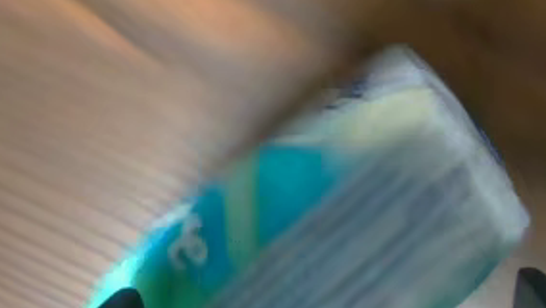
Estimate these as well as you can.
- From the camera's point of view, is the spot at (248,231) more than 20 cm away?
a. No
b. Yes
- a
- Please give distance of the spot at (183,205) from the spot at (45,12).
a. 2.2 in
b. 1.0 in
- a
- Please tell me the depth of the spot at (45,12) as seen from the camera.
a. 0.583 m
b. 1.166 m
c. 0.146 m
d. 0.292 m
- c
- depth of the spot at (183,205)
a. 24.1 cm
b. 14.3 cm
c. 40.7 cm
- b
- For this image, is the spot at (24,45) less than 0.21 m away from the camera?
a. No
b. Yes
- b
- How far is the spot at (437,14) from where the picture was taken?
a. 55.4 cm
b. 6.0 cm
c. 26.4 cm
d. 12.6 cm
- d
